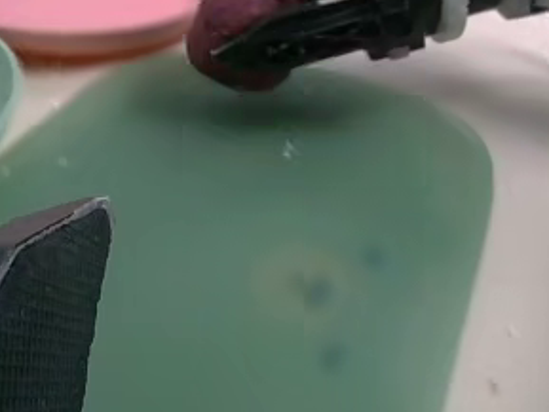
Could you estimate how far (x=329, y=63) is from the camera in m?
0.417

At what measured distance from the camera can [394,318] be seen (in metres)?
0.276

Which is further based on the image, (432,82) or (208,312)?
(432,82)

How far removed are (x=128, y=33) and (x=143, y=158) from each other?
0.098 m

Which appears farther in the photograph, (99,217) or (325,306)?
(325,306)

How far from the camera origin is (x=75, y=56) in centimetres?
40.8

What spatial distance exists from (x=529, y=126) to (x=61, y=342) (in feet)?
1.107

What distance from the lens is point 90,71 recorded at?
0.402 m

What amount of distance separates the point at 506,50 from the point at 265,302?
0.834 ft

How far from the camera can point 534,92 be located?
406mm

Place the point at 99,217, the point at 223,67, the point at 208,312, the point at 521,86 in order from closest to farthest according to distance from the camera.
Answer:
the point at 99,217 < the point at 208,312 < the point at 223,67 < the point at 521,86

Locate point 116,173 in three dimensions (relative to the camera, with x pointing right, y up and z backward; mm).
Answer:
(-69, 14, -332)

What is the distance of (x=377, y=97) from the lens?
390 millimetres

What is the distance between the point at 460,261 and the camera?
30.0 cm

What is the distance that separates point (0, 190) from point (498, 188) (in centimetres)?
21.7

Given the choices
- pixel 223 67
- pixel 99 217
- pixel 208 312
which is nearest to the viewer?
pixel 99 217

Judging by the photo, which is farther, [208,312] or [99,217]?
[208,312]

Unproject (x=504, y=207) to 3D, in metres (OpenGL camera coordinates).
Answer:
(0.101, -0.001, -0.328)

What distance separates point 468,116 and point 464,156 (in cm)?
3.8

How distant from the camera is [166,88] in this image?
389 mm

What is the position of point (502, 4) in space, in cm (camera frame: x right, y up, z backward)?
(11.2, 9.9, -35.9)

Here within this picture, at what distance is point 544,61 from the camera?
43.6 cm

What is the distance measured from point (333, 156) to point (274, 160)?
0.091 feet
